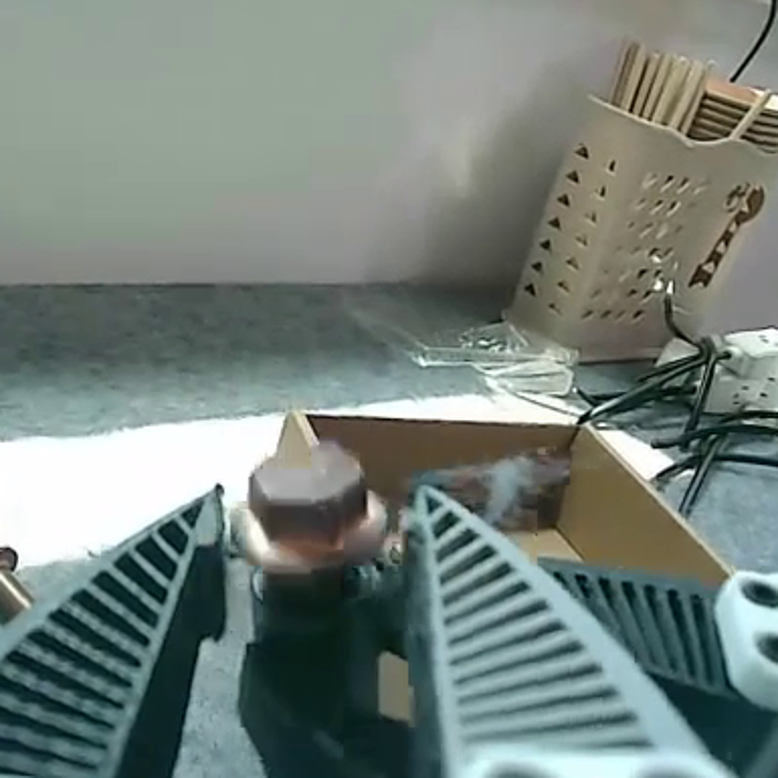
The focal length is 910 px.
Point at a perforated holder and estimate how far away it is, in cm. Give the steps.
Location: (649, 209)
Opposite edges: (588, 357), (687, 140)
Size in pixels = sqrt((687 - 588)^2 + (357 - 140)^2) = 239 px
Real size: about 14.8 cm
Distance = focal length * real size / size in pixels = 910 * 14.8 / 239 = 56.4 cm
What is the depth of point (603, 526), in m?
0.399
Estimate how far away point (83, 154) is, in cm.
48.3
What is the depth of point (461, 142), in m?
0.607
